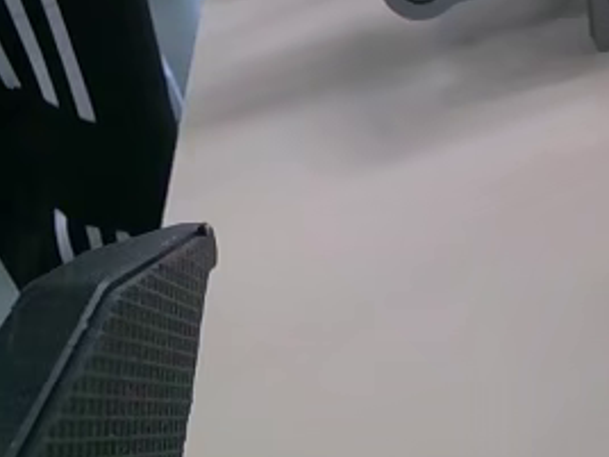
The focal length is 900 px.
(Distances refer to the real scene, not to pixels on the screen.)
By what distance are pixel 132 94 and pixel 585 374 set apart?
0.706 m

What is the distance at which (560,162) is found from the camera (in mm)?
367

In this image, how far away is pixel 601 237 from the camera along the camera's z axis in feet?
1.066

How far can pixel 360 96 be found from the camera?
17.87 inches

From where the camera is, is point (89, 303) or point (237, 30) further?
point (237, 30)

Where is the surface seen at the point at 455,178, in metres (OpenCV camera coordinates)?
(0.065, -0.021, 0.378)

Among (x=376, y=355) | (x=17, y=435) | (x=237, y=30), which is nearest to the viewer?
(x=17, y=435)

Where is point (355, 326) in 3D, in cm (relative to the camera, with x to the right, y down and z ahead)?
(1.9, 3.5, 32.6)

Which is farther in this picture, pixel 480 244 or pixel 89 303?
pixel 480 244

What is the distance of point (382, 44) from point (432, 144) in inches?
4.20

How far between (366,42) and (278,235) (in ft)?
0.531

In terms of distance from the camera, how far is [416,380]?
0.299 m

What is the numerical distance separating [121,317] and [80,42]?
859 mm

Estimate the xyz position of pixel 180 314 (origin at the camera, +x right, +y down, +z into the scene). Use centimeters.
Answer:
(-1.2, 0.8, 9.1)

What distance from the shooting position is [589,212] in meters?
0.338

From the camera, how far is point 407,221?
0.365 meters

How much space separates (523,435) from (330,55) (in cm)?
28.0

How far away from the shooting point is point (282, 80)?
0.487 metres

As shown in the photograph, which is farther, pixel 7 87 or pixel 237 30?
pixel 7 87

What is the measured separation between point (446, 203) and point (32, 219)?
738 mm

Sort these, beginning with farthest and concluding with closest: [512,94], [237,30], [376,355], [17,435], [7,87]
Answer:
[7,87] → [237,30] → [512,94] → [376,355] → [17,435]

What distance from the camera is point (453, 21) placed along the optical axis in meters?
0.489

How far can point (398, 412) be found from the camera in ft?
0.953
